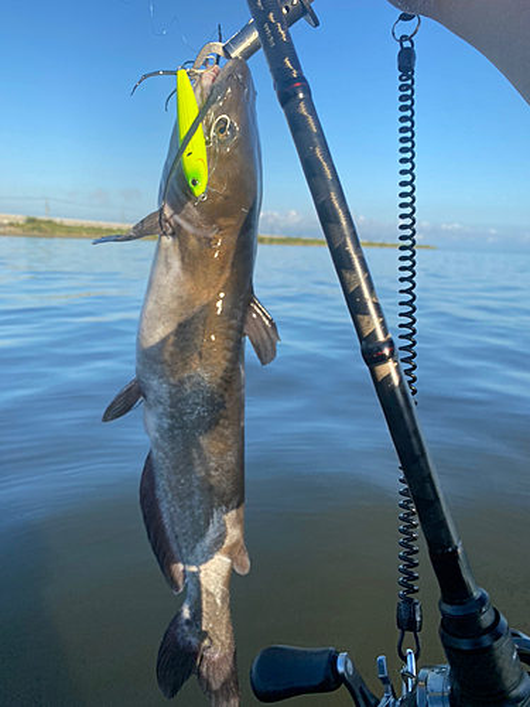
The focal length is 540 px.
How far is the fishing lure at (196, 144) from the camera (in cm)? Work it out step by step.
Edge pixels: (184, 69), (197, 197)
Physical size ≈ 7.8 cm
Size in pixels = √((197 - 184)² + (197 - 69)²) = 129 px
Depth = focal length × physical size / size in pixels = 540 × 7.8 / 129 = 32.7 cm
